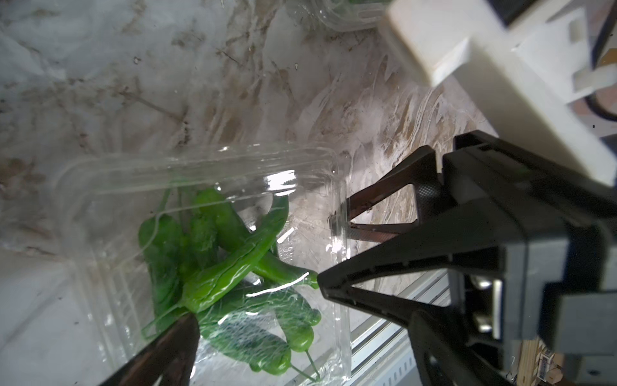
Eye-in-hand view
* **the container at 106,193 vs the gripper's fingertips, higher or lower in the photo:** Higher
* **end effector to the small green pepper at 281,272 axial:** 4.3 centimetres
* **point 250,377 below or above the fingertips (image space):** Below
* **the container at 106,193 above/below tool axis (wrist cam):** Up: 3.3 centimetres
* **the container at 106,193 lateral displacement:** Left: 11.9 centimetres
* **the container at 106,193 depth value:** 12.9 centimetres
